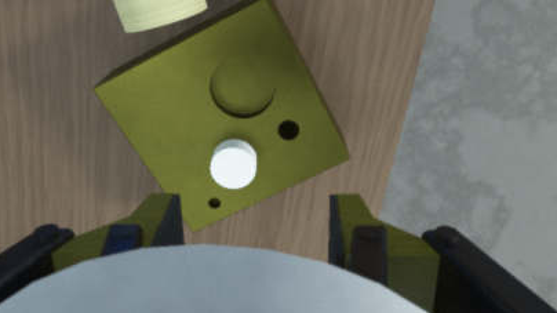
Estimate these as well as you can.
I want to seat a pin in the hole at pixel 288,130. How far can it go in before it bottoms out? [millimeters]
14
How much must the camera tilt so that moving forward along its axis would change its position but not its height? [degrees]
65
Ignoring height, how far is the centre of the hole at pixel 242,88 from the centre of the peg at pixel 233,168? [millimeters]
31
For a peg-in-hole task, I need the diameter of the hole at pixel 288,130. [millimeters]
9
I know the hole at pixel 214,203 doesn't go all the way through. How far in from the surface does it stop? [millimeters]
5
